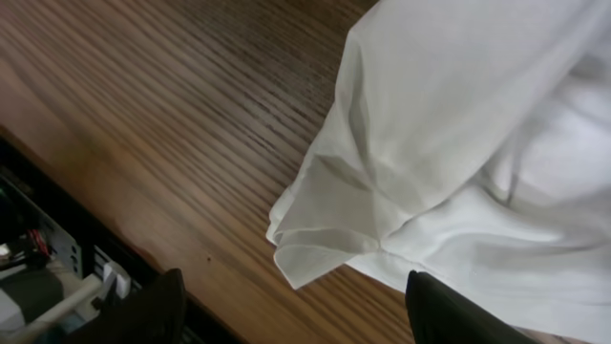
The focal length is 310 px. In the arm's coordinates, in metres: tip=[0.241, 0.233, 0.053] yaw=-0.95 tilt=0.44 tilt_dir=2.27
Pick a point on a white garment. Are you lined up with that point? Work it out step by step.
White garment: pixel (454, 65)
Where the gripper would land: (357, 195)
Gap right in the picture ≈ 0.030 m
Gap up in the picture ≈ 0.059 m
Picture right, in the arm's axes = (cos(yaw), sin(yaw)) = (cos(-0.95), sin(-0.95)) = (0.582, -0.813)
Picture up, in the arm's axes = (-sin(yaw), cos(yaw)) = (0.813, 0.582)
Move = gap right × picture right + gap up × picture up = 0.030 × (0.582, -0.813) + 0.059 × (0.813, 0.582) = (0.065, 0.010) m
Target = tip + move = (0.241, 0.233) + (0.065, 0.010) = (0.306, 0.243) m
Distance to move = √(0.065² + 0.010²) = 0.066 m
Lined up (within 0.02 m)? 0.066 ≥ 0.02, so no
